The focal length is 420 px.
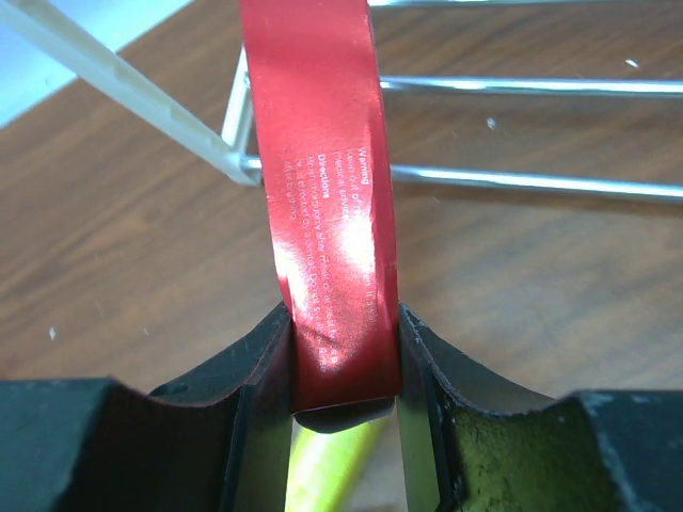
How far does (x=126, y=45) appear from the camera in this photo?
0.355 meters

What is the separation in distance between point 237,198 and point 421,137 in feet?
0.443

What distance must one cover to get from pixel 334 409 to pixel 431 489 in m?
0.054

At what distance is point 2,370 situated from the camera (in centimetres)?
33.1

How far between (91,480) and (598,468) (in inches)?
1.62

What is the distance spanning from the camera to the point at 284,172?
12.5cm

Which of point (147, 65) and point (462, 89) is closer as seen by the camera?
point (462, 89)

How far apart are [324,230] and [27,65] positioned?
401 mm

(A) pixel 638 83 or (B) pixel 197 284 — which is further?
(B) pixel 197 284

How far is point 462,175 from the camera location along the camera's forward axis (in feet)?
0.845

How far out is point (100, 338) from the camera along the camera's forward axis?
1.023 feet

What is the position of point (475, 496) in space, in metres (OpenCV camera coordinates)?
(0.018, 0.034, 0.061)

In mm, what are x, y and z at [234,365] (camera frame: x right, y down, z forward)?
(-25, 22, 90)

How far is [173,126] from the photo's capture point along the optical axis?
0.718 ft

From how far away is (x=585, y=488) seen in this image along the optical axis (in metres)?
0.035

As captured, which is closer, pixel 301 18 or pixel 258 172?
pixel 301 18

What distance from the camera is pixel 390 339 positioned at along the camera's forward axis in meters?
0.125
